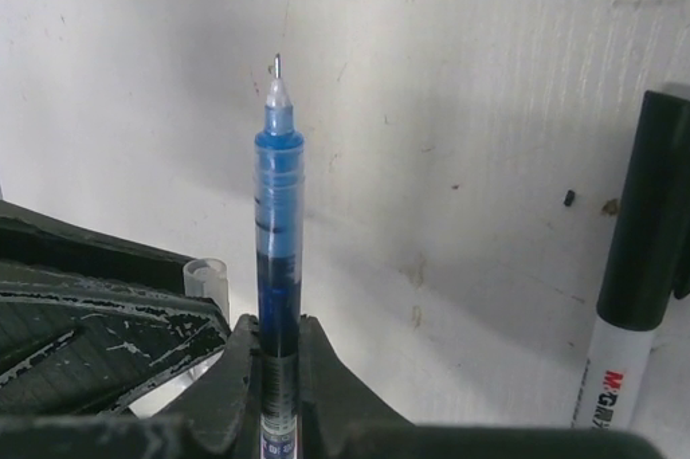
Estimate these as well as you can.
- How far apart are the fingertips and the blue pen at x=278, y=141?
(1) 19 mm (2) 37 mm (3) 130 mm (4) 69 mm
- 4
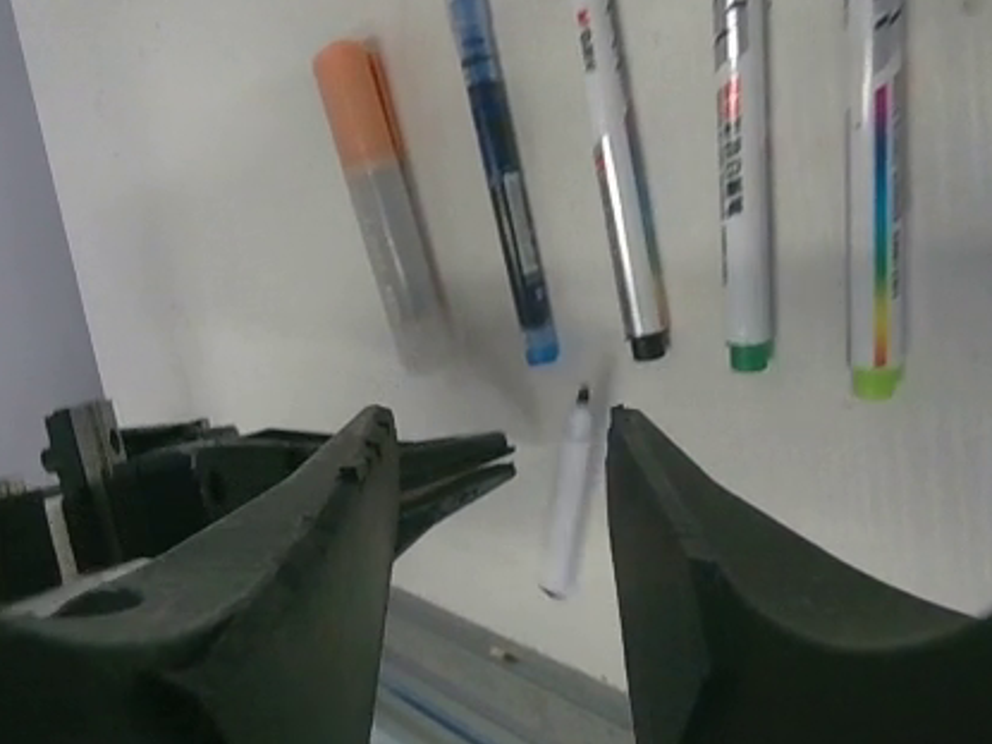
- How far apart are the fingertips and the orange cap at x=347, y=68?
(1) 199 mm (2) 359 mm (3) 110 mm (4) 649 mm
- 1
